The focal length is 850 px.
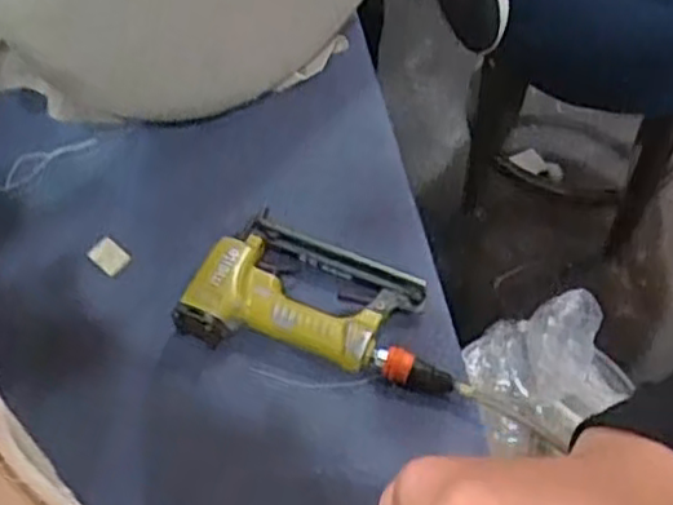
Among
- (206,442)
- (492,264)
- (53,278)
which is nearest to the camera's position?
(206,442)

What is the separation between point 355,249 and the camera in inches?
31.09

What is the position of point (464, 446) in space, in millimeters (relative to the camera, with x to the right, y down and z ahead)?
(109, 165, 735)

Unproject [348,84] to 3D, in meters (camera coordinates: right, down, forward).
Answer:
(0.012, -0.175, 0.883)

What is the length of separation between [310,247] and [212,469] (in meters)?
0.21

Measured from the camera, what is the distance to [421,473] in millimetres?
244

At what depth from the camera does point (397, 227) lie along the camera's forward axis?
2.622ft

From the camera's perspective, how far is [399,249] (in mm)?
789

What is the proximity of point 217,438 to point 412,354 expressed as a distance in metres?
0.18

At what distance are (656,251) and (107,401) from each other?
4.087ft

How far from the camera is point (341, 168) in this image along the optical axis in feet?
2.71

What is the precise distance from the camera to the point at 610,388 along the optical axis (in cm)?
114.5

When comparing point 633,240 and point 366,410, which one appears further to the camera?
point 633,240

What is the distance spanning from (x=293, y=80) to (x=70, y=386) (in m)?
0.39

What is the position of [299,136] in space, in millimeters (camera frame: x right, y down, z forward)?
(-37, -115, 844)

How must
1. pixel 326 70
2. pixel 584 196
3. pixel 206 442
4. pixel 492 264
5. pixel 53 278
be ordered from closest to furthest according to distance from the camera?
pixel 206 442
pixel 53 278
pixel 326 70
pixel 584 196
pixel 492 264

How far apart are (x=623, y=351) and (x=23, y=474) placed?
1235 mm

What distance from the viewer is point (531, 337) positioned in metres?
1.14

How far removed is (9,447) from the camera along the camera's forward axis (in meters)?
0.52

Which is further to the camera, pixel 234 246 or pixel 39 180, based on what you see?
pixel 39 180

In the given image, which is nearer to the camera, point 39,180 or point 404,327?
point 404,327

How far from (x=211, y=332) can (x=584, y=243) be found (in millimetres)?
1052

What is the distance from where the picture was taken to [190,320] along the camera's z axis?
749 millimetres
